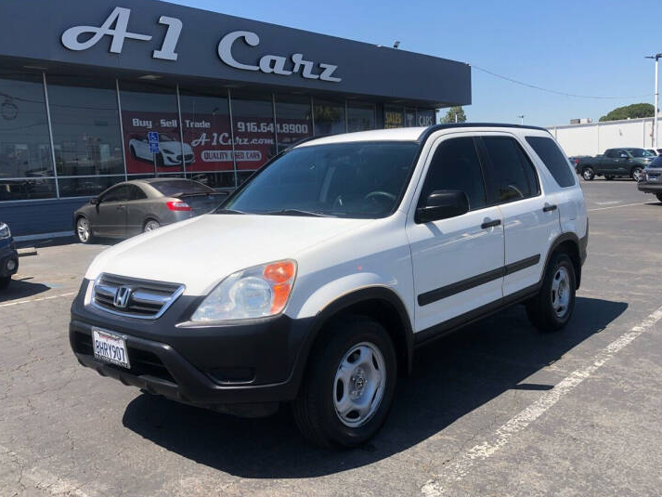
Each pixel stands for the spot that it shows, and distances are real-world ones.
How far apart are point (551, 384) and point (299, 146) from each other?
106 inches

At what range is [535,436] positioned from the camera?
136 inches

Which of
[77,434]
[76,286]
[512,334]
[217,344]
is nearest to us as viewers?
[217,344]

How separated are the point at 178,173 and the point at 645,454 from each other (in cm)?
1659

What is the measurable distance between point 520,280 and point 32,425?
3.69 meters

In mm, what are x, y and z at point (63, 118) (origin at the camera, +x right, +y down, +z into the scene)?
(-7091, -3450, 15755)

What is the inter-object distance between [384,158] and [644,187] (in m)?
17.8

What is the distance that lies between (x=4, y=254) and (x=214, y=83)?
1120 centimetres

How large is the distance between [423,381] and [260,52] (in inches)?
594

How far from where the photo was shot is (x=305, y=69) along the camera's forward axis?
1893cm

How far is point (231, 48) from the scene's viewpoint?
1677 centimetres

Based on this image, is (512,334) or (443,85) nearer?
(512,334)

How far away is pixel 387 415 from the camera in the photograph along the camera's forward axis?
3583 mm

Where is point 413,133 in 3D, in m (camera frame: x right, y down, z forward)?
(0.59, -0.83, 4.20)

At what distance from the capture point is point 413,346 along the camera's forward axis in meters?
3.71

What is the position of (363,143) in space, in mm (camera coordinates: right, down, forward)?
(243, -782, 4370)

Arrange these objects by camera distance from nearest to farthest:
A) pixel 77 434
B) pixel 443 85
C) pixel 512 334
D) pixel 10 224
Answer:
pixel 77 434 < pixel 512 334 < pixel 10 224 < pixel 443 85

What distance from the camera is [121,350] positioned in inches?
127

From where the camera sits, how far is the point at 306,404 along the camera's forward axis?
3118 mm

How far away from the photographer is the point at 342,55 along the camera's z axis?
791 inches

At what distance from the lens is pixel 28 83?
15128 mm

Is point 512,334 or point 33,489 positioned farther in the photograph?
point 512,334

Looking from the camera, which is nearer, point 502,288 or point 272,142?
point 502,288
